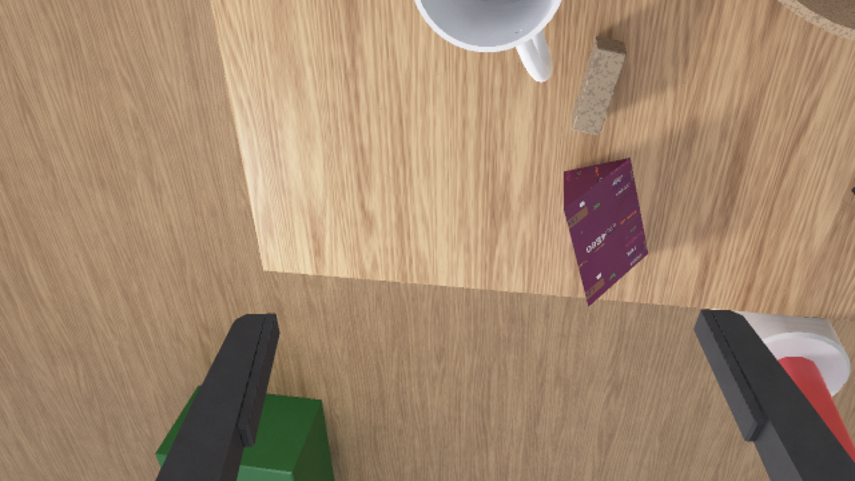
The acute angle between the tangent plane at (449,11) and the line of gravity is 0°.
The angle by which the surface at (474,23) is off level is 90°.
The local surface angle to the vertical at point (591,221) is 41°.
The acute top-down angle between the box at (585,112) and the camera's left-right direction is 81°.
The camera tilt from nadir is 35°.
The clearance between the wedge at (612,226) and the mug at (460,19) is 95 mm.
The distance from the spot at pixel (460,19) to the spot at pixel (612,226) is 199 mm.
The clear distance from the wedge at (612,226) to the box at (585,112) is 35 mm.
